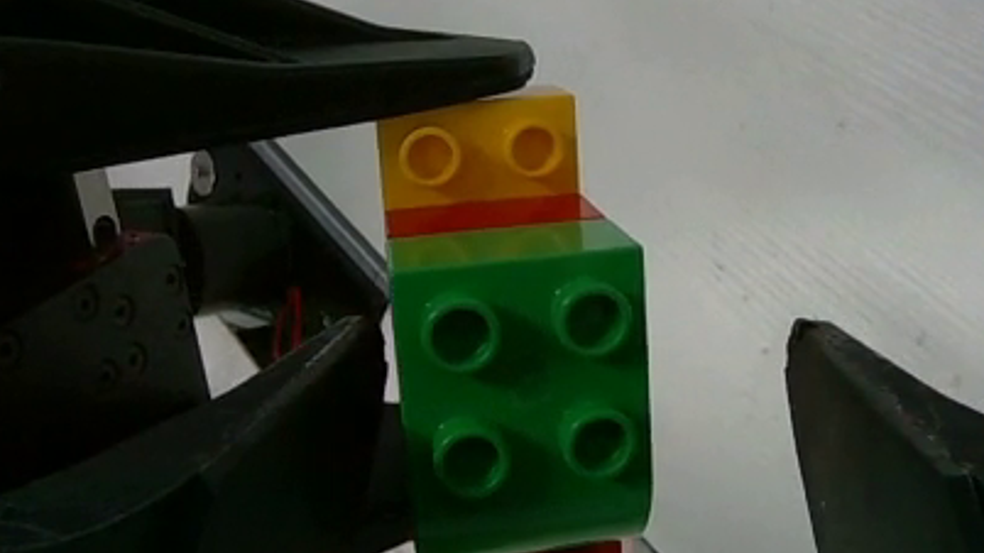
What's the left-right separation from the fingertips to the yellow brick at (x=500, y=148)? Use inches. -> Just about 0.5 inches left.
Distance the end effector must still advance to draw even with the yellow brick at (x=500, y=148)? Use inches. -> Around 0.9 inches forward.
